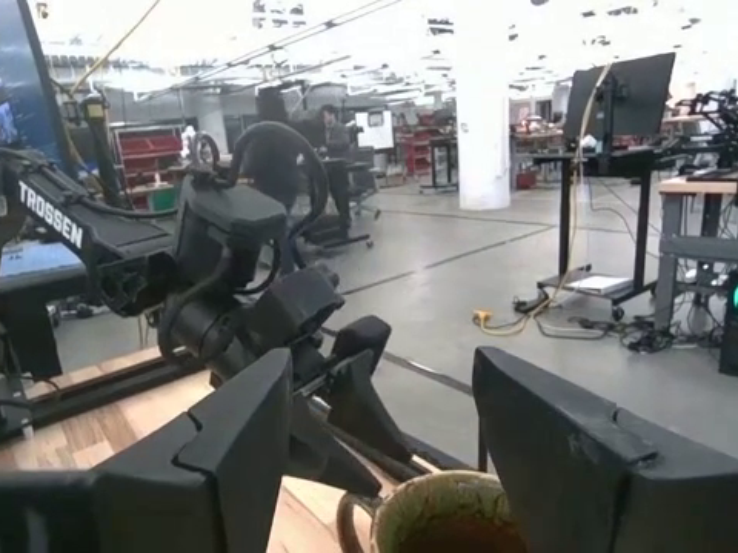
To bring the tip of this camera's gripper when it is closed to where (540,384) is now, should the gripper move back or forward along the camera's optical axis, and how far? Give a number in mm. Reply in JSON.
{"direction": "back", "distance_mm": 24}

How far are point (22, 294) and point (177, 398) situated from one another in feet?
1.494

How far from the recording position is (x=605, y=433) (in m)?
0.068

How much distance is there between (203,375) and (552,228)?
177.64 inches

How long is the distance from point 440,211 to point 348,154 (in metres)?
1.430

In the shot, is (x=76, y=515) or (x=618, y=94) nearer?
(x=76, y=515)

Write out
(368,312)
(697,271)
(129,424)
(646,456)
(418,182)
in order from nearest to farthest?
(646,456) → (129,424) → (697,271) → (368,312) → (418,182)

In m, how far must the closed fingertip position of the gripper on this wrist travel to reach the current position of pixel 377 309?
3.087

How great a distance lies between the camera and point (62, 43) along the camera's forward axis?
4.283 meters

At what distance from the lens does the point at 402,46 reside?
17.393ft

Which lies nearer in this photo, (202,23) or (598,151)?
(598,151)

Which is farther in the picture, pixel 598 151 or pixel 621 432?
pixel 598 151

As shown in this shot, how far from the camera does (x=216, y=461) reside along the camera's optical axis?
0.197ft

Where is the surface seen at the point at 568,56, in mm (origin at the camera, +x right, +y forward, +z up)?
(1954, 5040, 2178)

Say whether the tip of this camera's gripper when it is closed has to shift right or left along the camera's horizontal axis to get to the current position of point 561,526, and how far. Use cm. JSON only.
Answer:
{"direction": "right", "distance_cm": 2.6}

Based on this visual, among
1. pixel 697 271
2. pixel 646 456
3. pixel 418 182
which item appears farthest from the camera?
pixel 418 182

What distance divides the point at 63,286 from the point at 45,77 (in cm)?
40.0

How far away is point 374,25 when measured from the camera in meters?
5.155

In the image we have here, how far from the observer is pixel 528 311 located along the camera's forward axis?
300.5 cm

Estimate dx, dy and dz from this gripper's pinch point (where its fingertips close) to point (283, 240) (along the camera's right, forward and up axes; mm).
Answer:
(-64, 244, 45)

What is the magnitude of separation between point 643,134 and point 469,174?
8.702ft

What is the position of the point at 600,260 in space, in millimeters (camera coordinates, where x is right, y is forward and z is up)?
(1561, 3486, 110)

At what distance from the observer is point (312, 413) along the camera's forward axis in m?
0.316

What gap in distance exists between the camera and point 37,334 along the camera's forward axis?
94.2cm

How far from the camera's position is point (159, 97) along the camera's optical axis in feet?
15.722

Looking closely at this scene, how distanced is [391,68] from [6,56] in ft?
16.259

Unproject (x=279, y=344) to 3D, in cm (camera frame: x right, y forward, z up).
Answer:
(-5.9, 32.4, -4.5)
